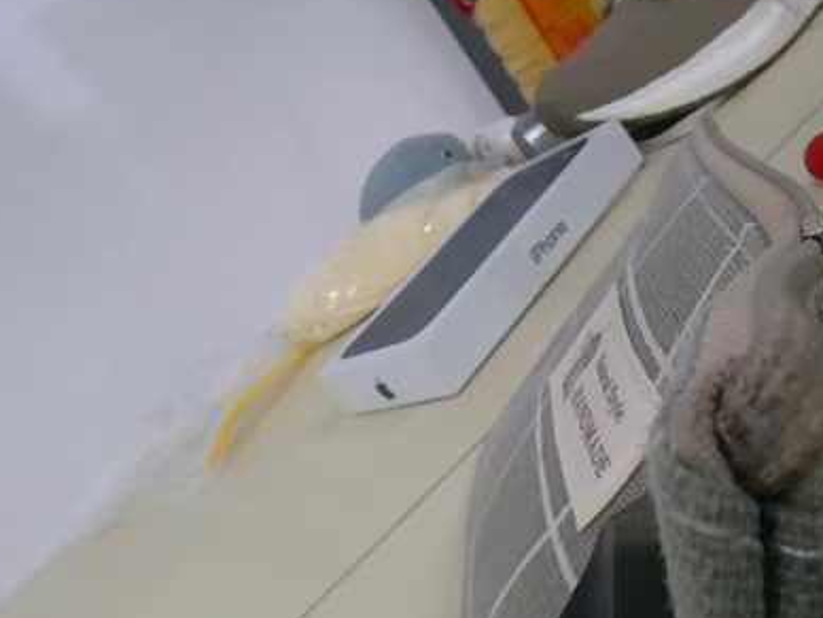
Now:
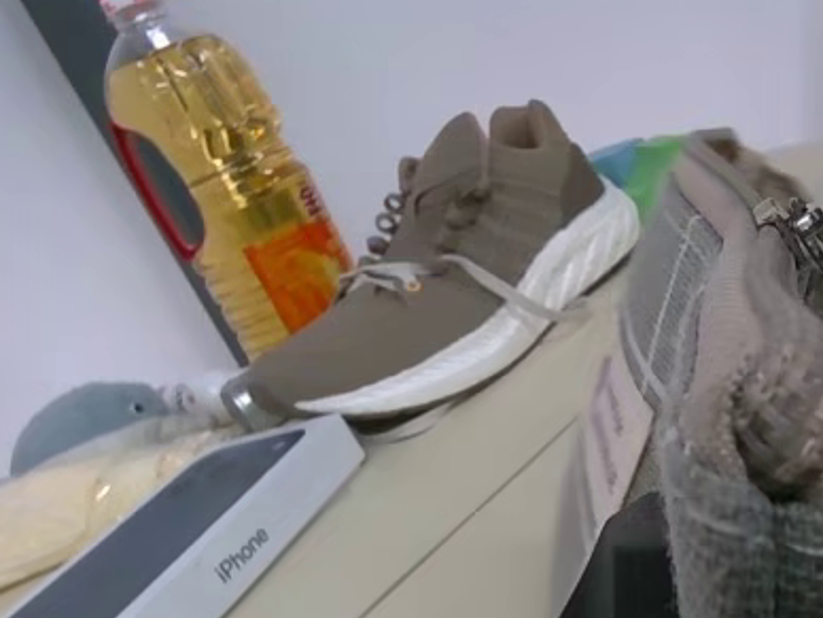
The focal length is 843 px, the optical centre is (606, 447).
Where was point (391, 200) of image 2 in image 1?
out of view
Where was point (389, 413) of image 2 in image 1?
[661, 114]
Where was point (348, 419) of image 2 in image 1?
[625, 124]
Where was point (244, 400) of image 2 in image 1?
[533, 134]
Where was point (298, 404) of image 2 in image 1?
[580, 116]
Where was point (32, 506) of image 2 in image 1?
[381, 242]
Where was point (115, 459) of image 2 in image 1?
[436, 198]
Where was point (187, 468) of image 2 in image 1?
[494, 189]
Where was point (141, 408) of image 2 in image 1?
[450, 154]
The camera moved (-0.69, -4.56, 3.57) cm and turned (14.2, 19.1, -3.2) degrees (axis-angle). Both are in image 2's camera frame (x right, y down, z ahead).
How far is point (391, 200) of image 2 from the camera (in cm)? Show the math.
In image 1: out of view, so can't triangulate
Estimated depth ≈ 47.8 cm
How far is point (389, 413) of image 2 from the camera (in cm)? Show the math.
In image 1: (661, 114)
Lens distortion: small
Without the rotation = (661, 114) rotated by (-14.2, -19.1, 3.2) degrees = (391, 329)
Disparity in y = 329 - 413 = -84 px
Pixels from centre = 329 - 447 = -118 px
Depth = (focal length · move down - pixels from centre · move ahead) / disparity = (843 · (-4.56) - (-118) · 3.57) / (-84) = (-3844.08 - (-421.26)) / (-84) = -3422.82 / (-84) = 40.7 cm
